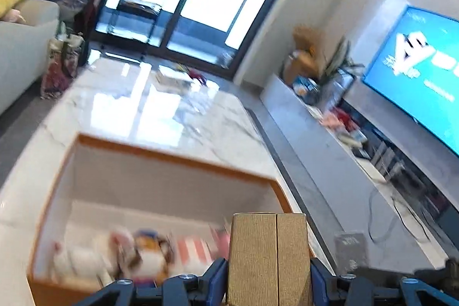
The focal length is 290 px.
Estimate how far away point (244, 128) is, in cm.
86.9
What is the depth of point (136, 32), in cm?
222.7
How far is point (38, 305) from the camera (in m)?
0.155
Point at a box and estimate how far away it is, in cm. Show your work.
Pixel: (268, 285)
Endpoints: (229, 273), (309, 273)
Size in pixels = 309 − 229 = 80 px
True size ≈ 3.7 cm
Distance from the camera = focal length × true size ÷ size in pixels = 290 × 3.7 ÷ 80 = 13.4 cm
